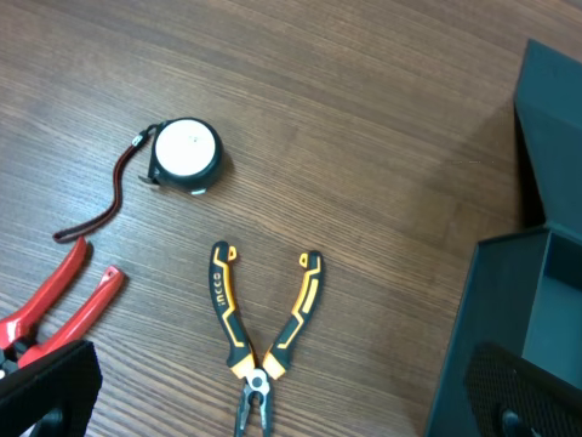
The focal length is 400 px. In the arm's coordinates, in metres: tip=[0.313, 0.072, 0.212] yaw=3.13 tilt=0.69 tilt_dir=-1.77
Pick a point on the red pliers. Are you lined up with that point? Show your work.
Red pliers: pixel (9, 350)
Going straight down, the gripper lands at: (241, 323)
Error right in the image ≈ -0.162 m
Error up in the image ≈ -0.020 m
Image right, in the arm's axes = (cos(yaw), sin(yaw)) = (cos(3.13), sin(3.13)) = (-1.000, 0.012)
Image up, in the arm's axes = (-sin(yaw), cos(yaw)) = (-0.012, -1.000)
Move = error right × image right + error up × image up = -0.162 × (-1.000, 0.012) + (-0.020) × (-0.012, -1.000) = (0.162, 0.018) m
Target = tip + move = (0.313, 0.072) + (0.162, 0.018) = (0.475, 0.090) m
Distance to move = √(0.162² + 0.018²) = 0.163 m
Lined up (within 0.02 m)? 0.163 ≥ 0.02, so no
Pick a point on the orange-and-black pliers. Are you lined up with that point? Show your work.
Orange-and-black pliers: pixel (243, 363)
Going straight down, the gripper lands at: (241, 323)
Error right in the image ≈ 0.002 m
Error up in the image ≈ -0.029 m
Image right, in the arm's axes = (cos(yaw), sin(yaw)) = (cos(3.13), sin(3.13)) = (-1.000, 0.012)
Image up, in the arm's axes = (-sin(yaw), cos(yaw)) = (-0.012, -1.000)
Move = error right × image right + error up × image up = 0.002 × (-1.000, 0.012) + (-0.029) × (-0.012, -1.000) = (-0.002, 0.029) m
Target = tip + move = (0.313, 0.072) + (-0.002, 0.029) = (0.311, 0.101) m
Distance to move = √((-0.002)² + 0.029²) = 0.029 m
Lined up (within 0.02 m)? 0.029 ≥ 0.02, so no
